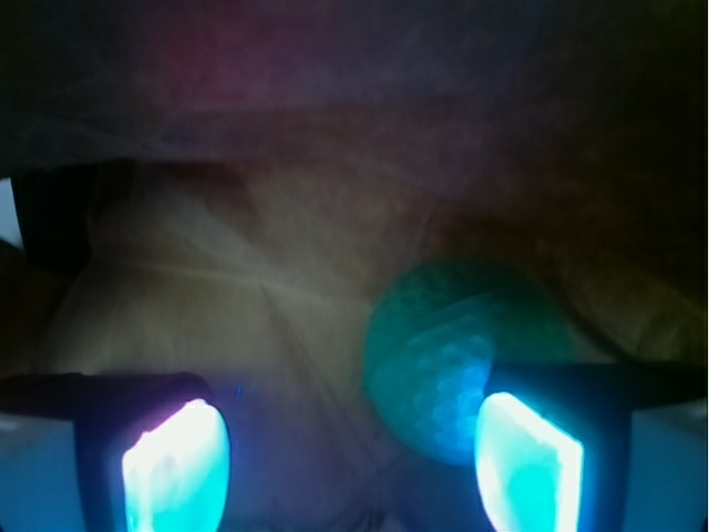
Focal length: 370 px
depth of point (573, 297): 3 inches
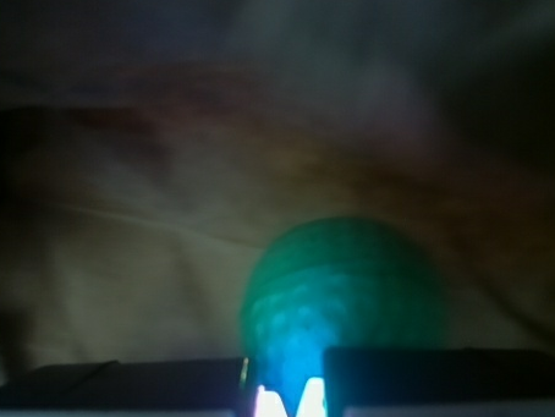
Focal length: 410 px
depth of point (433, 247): 4 inches
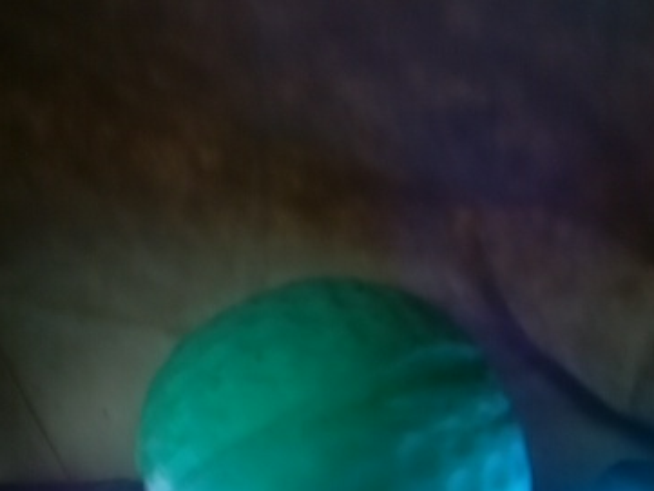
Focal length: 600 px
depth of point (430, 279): 3 inches
